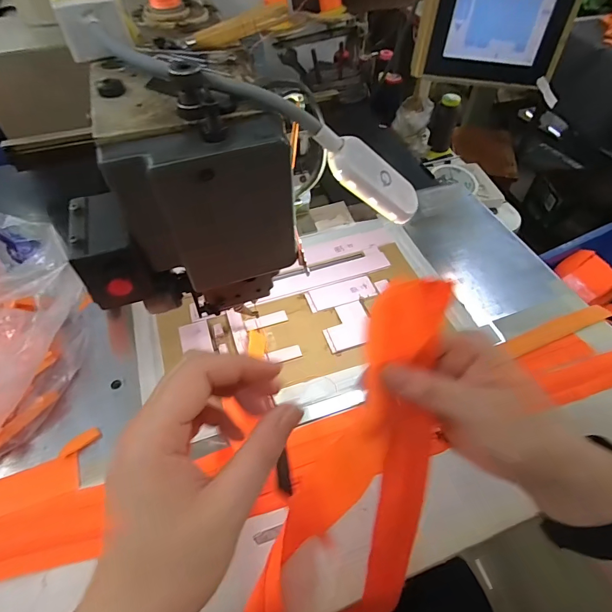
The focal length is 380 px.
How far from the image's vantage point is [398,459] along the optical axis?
22.5cm

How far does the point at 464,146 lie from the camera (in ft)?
4.76

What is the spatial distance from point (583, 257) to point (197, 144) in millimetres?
902

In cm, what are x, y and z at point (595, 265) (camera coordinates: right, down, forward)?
(60.9, -8.6, 79.4)

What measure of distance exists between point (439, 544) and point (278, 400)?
0.17m

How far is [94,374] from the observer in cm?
39.5

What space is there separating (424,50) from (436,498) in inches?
19.40

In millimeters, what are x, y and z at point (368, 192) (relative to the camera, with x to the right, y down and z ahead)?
(41, -75, 247)

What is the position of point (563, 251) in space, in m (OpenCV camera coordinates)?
(0.567, -0.121, 0.831)

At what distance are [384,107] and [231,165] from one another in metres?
0.71

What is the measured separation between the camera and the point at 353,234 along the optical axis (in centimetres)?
49.7

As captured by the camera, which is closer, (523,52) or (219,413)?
(219,413)

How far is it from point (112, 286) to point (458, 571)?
58.0 centimetres

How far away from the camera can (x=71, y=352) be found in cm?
38.0

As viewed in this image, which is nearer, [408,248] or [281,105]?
[281,105]

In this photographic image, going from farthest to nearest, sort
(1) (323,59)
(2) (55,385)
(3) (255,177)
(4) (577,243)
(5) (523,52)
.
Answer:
(1) (323,59)
(4) (577,243)
(5) (523,52)
(2) (55,385)
(3) (255,177)

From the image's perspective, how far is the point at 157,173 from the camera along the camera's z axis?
0.20 m

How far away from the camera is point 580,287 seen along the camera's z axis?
78.5 centimetres

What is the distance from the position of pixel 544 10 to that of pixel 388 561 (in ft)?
1.94

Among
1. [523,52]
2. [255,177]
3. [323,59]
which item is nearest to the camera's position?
[255,177]

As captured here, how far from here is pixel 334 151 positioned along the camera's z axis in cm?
23.4

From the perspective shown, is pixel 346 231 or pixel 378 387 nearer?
pixel 378 387

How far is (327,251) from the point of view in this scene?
1.572 ft
